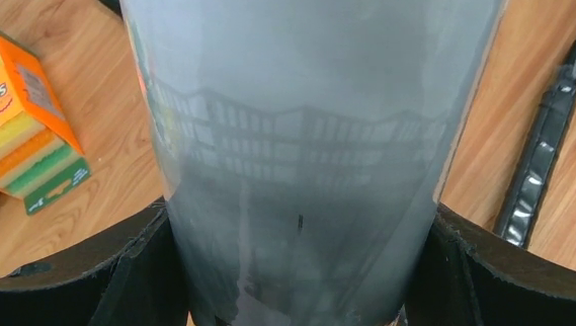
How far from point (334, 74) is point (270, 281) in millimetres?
48

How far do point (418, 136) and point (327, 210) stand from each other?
20 mm

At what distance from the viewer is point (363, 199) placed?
2.97 inches

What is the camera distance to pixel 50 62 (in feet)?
1.487

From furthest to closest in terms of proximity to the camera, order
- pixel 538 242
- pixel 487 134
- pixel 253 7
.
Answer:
1. pixel 487 134
2. pixel 538 242
3. pixel 253 7

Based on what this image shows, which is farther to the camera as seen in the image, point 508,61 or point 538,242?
point 508,61

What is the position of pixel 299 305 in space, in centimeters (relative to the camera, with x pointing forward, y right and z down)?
(9.3, 0.2, 3.0)

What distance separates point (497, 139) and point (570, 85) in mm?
65

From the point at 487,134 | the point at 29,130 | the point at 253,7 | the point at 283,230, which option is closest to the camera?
the point at 253,7

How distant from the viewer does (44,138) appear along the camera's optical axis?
382 millimetres

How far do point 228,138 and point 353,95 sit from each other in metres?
0.021

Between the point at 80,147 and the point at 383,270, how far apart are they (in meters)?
0.389

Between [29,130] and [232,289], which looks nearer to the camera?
[232,289]

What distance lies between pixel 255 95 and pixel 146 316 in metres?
0.057

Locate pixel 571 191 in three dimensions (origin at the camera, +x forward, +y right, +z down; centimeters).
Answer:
(31.6, 21.0, 2.1)

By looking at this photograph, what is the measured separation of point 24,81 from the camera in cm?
38.8

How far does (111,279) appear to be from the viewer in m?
0.077

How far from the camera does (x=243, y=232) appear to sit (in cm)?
8.2

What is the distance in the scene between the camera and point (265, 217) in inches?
3.07

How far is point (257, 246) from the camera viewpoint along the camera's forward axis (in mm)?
84

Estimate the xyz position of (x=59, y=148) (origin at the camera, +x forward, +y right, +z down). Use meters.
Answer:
(0.396, -0.204, -0.014)

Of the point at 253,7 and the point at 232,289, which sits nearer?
the point at 253,7

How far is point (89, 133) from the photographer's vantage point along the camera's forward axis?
0.421 metres
